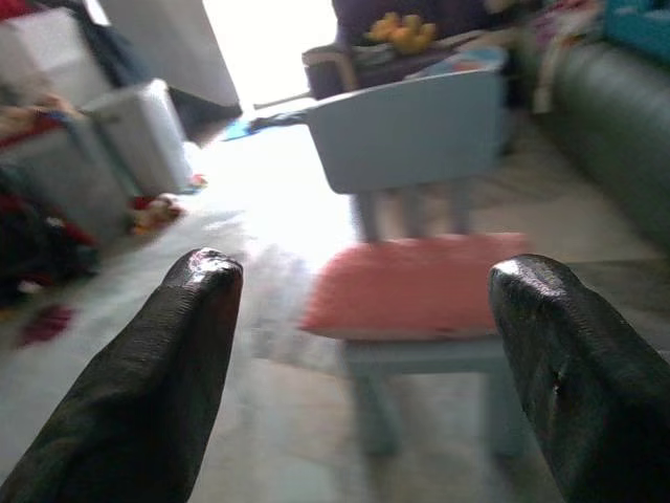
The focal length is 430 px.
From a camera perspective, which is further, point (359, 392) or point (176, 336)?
point (359, 392)

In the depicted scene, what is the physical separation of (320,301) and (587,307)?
707 millimetres

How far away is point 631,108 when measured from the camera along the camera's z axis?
1007 millimetres

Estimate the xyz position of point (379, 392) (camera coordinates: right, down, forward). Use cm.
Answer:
(7.7, 27.3, 82.3)

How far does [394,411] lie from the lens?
905 millimetres

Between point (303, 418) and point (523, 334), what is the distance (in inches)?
38.75

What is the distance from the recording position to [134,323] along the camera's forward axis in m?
0.07

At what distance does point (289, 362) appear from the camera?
3.741 ft

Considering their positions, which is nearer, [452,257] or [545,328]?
[545,328]

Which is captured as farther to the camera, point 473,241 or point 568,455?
point 473,241

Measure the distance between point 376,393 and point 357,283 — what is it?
220 mm

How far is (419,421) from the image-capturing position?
2.995ft

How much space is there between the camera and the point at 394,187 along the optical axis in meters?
0.84

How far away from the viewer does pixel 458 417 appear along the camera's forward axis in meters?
0.90

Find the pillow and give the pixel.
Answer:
[415, 282]

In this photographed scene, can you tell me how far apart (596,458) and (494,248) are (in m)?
0.76

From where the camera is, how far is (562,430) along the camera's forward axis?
7.1 centimetres

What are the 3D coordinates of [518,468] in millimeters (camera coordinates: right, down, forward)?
(339, 414, 807)
